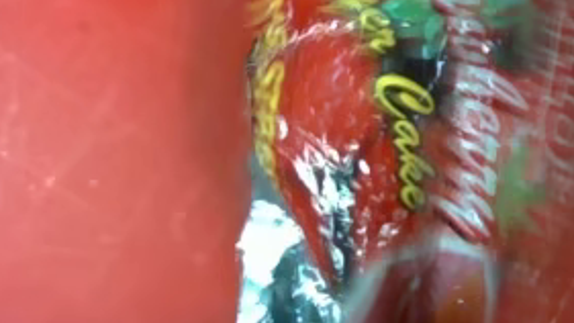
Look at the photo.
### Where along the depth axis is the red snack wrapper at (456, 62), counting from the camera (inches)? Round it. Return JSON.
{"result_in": 3}

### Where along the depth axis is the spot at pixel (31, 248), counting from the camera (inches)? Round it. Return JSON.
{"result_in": 4}

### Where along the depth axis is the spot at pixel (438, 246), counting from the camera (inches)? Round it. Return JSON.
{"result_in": 4}

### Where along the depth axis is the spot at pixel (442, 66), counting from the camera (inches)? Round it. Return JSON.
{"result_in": 3}

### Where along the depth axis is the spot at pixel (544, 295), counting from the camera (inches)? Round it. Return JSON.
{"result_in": 4}

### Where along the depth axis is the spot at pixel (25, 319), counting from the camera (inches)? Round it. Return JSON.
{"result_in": 4}

